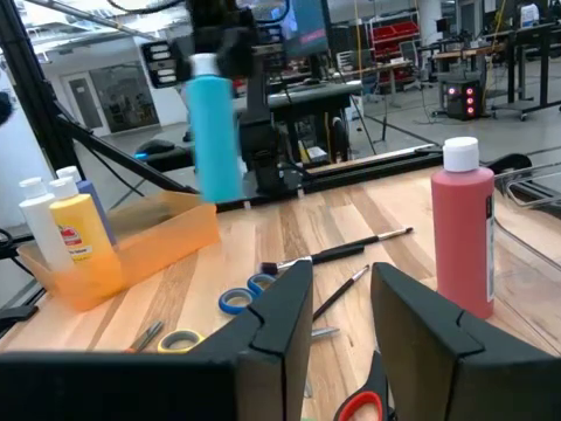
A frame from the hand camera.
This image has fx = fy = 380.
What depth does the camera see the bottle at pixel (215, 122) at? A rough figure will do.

40 cm

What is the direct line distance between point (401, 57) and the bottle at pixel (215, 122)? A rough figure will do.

502 cm

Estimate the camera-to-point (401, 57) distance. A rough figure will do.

477 cm

